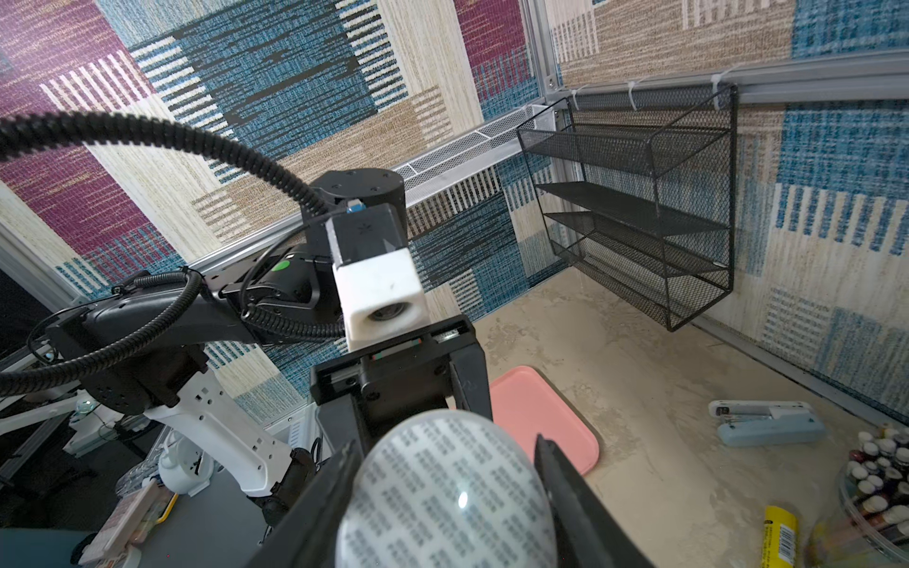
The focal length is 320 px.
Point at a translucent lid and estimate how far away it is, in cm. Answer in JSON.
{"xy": [448, 515], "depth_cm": 7.1}
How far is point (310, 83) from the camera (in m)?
0.59
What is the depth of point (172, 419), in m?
0.38
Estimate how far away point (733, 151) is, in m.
0.40
